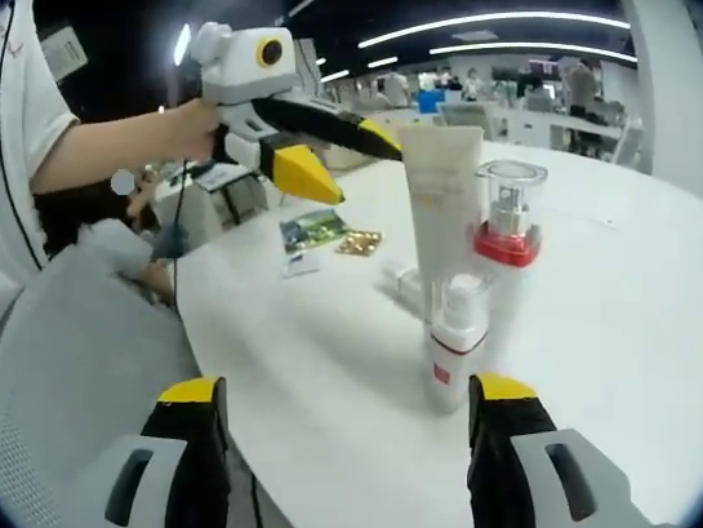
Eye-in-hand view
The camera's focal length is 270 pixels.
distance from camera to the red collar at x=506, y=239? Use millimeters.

~133 mm

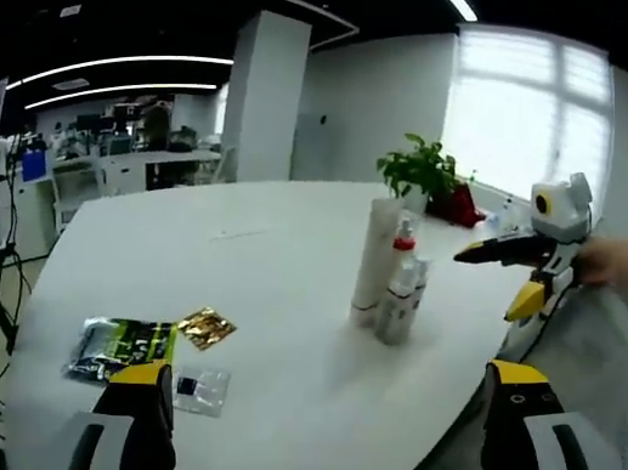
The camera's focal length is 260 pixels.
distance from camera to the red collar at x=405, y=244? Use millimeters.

~343 mm

